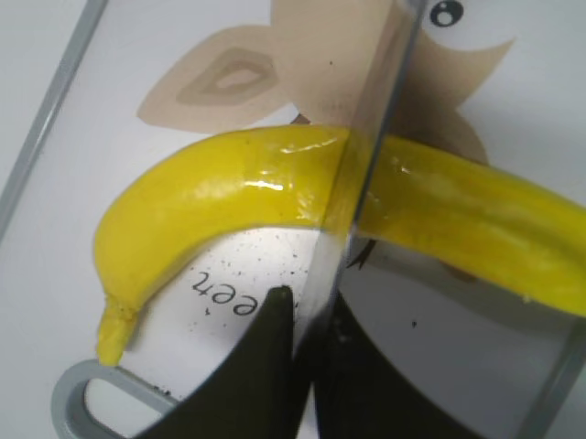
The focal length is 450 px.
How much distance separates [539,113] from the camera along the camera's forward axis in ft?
0.54

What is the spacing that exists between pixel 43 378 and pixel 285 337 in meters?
0.15

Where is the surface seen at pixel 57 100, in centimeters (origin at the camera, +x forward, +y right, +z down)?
(18.5, -9.6, -4.2)

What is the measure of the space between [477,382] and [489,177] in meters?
0.08

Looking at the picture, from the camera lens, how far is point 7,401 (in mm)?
192

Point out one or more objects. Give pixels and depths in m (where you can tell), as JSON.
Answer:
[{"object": "blade", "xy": [366, 137]}, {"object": "banana", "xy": [211, 196], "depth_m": 0.145}]

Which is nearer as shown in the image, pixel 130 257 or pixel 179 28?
pixel 130 257

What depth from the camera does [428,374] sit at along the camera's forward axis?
17.3 centimetres

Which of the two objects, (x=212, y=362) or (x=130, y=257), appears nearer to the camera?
(x=130, y=257)

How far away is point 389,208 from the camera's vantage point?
0.455 feet

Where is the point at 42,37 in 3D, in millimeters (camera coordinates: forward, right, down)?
(185, -102, -68)

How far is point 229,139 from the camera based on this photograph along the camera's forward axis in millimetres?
148

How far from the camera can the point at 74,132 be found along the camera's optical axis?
18.4 centimetres

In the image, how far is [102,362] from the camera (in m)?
0.18

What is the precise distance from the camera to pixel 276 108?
174mm

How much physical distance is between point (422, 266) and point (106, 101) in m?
0.14

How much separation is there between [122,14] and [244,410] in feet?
0.54
